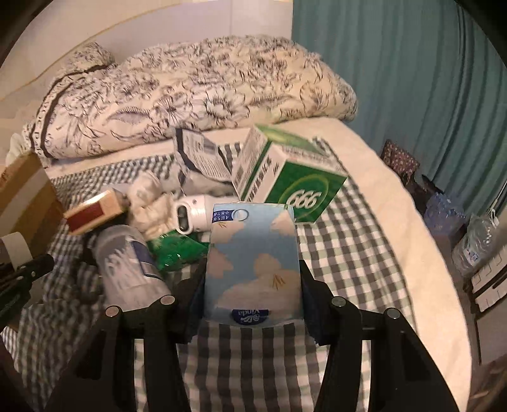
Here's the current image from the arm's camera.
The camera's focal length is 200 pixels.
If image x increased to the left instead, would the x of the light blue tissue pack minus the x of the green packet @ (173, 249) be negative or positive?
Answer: negative
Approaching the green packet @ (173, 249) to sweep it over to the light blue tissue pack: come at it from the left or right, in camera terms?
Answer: left
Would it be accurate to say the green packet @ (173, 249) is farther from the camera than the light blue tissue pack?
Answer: yes
